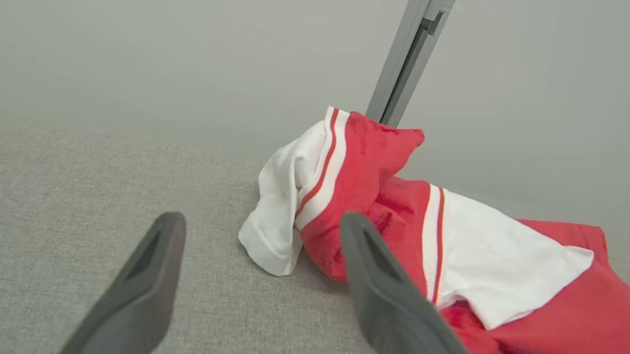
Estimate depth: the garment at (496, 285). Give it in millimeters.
286 millimeters
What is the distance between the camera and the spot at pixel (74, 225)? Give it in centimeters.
24.8 centimeters
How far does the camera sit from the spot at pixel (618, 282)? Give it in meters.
0.299 meters
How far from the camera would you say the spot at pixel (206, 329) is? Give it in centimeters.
21.1 centimeters
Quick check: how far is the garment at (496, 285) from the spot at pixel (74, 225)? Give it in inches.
11.0 inches
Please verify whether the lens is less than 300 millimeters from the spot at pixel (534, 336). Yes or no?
Yes
